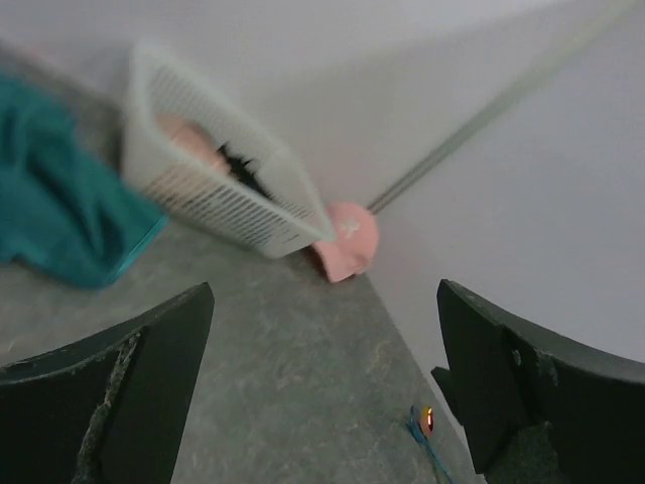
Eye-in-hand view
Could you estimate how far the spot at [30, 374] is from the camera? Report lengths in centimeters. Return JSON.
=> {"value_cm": 6}
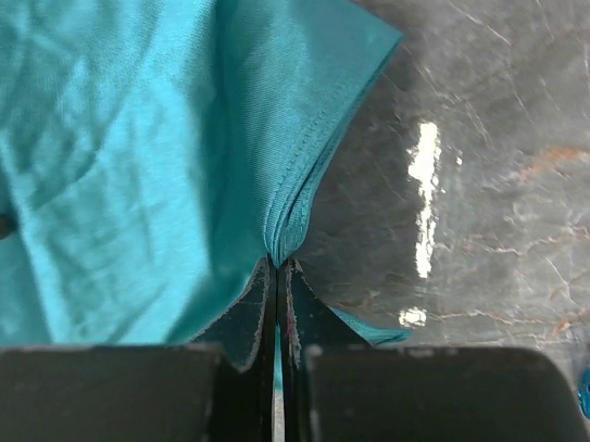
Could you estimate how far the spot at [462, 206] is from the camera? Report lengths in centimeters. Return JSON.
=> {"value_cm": 21}
